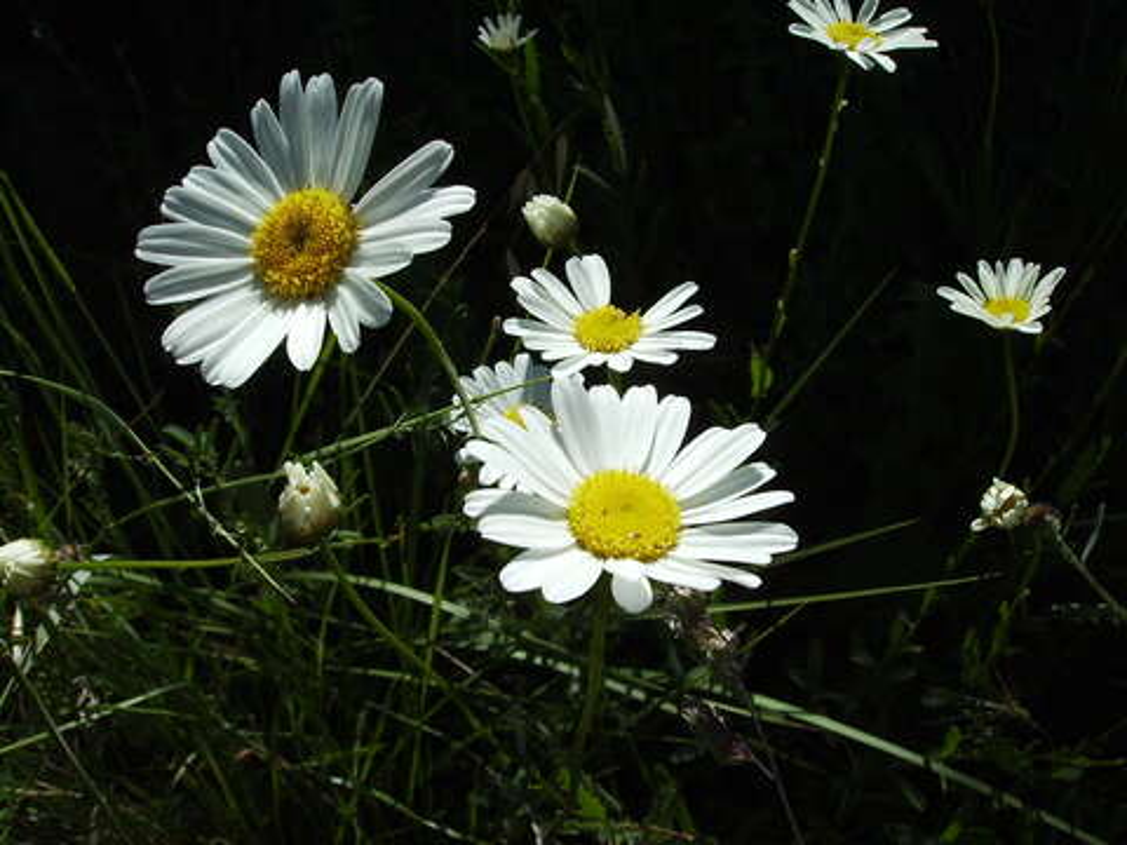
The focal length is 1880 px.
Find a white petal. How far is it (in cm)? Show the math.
Position in the image: (738, 541)
Edge pixels: (679, 543), (797, 538)
Size in the image = √((797 − 679)² + (543 − 538)²) = 118 px
Actual size ≈ 1.6 cm
Depth = focal length × actual size ÷ size in the image = 1880 × 1.6 ÷ 118 = 25.5 cm
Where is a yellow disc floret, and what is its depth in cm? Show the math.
Position in the image: (304, 245)
Edge pixels: (273, 294), (334, 193)
Size in the image = √((334 − 273)² + (294 − 193)²) = 118 px
Actual size ≈ 1.7 cm
Depth = focal length × actual size ÷ size in the image = 1880 × 1.7 ÷ 118 = 27.1 cm
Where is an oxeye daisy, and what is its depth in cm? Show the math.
Position in the image: (292, 233)
Edge pixels: (165, 343), (442, 142)
Size in the image = √((442 − 165)² + (343 − 142)²) = 342 px
Actual size ≈ 5.1 cm
Depth = focal length × actual size ÷ size in the image = 1880 × 5.1 ÷ 342 = 28.0 cm
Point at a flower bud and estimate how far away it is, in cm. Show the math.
Position in the image: (308, 503)
Edge pixels: (306, 543), (315, 461)
Size in the image = √((315 − 306)² + (543 − 461)²) = 82 px
Actual size ≈ 1.1 cm
Depth = focal length × actual size ÷ size in the image = 1880 × 1.1 ÷ 82 = 25.2 cm
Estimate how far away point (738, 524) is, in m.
0.257
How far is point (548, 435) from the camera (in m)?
0.262
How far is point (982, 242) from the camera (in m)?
0.350
